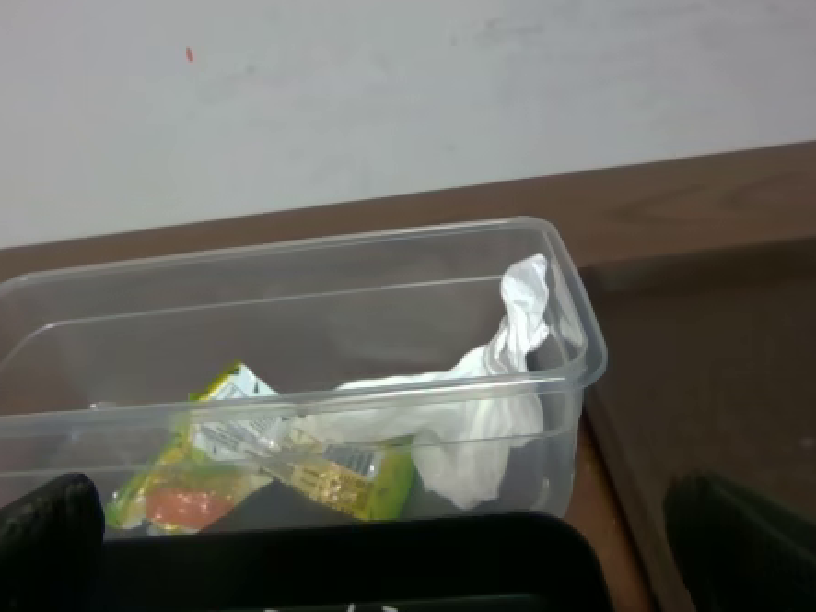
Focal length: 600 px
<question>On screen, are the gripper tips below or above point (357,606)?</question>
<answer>above</answer>
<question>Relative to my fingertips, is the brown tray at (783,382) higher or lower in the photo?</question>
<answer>higher</answer>
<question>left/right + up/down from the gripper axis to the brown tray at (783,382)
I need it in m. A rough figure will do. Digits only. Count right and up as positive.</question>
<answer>(+0.21, -0.11)</answer>
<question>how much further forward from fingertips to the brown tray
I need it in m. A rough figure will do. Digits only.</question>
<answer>0.19</answer>
